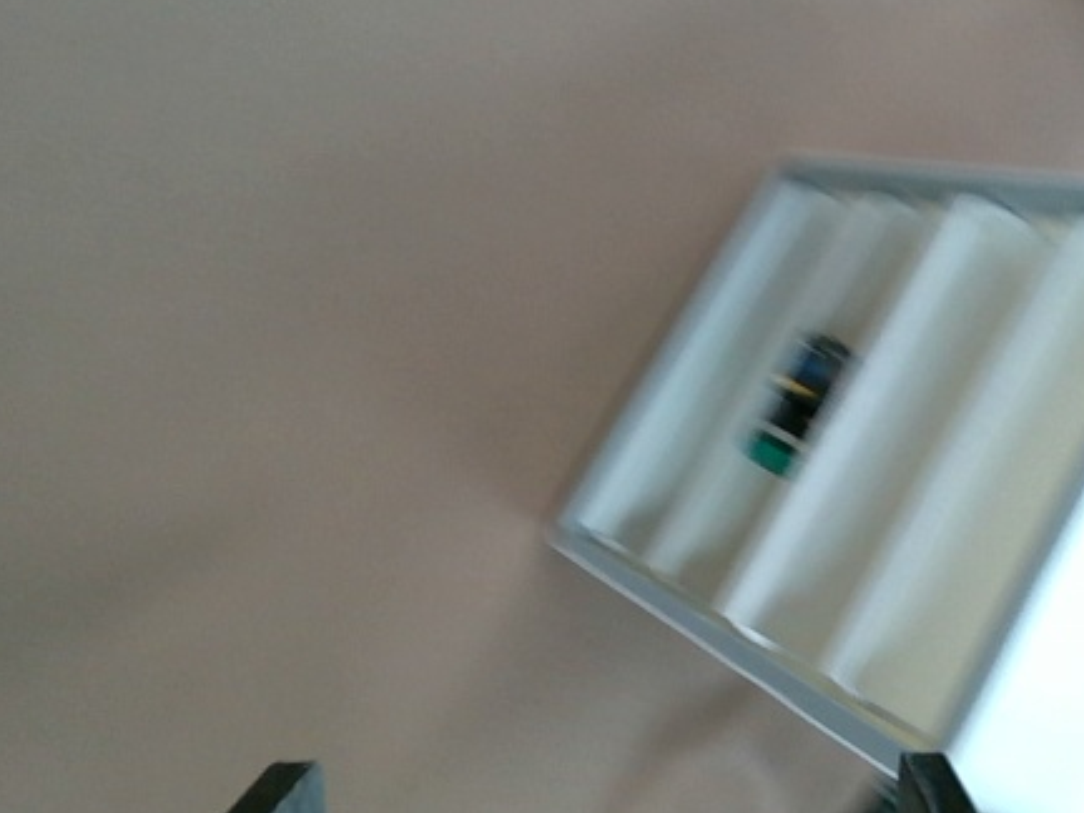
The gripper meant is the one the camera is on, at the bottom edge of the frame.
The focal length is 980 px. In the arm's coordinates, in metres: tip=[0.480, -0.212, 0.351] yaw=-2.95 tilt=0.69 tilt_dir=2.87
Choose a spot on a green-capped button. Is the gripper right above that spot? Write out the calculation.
Green-capped button: at (786, 410)
Going straight down, the gripper lands at: (173, 324)
Offset right in the picture ≈ 0.278 m
Offset up in the picture ≈ -0.080 m
Picture right, in the arm's axes = (cos(yaw), sin(yaw)) = (cos(-2.95), sin(-2.95)) = (-0.982, -0.190)
Picture up, in the arm's axes = (-sin(yaw), cos(yaw)) = (0.190, -0.982)
Move = offset right × picture right + offset up × picture up = 0.278 × (-0.982, -0.190) + (-0.080) × (0.190, -0.982) = (-0.288, 0.026) m
New position = tip + move = (0.480, -0.212) + (-0.288, 0.026) = (0.192, -0.186) m
Length of the move = √((-0.288)² + 0.026²) = 0.289 m
Lined up (within 0.02 m)? 0.289 ≥ 0.02, so no
